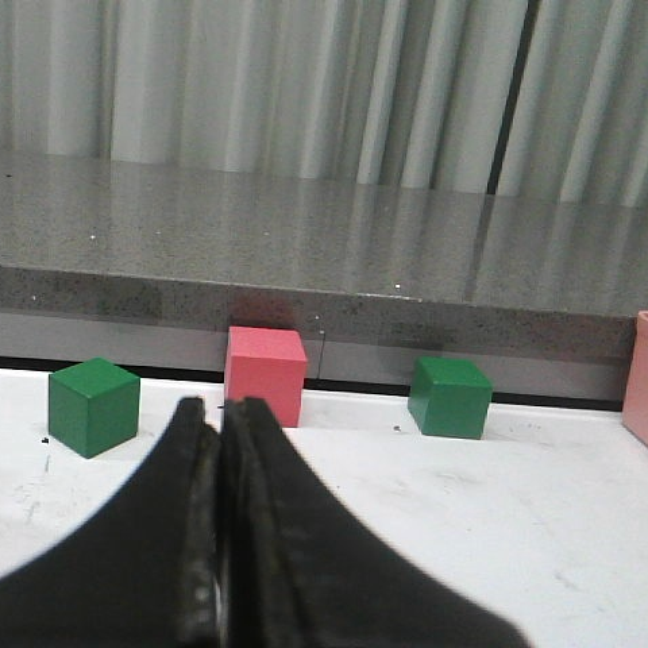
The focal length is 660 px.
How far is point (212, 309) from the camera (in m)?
0.575
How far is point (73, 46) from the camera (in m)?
1.108
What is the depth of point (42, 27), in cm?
110.3
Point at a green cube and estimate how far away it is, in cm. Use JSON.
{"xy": [93, 405], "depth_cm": 45.8}
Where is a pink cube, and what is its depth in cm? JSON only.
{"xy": [265, 374], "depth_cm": 51.6}
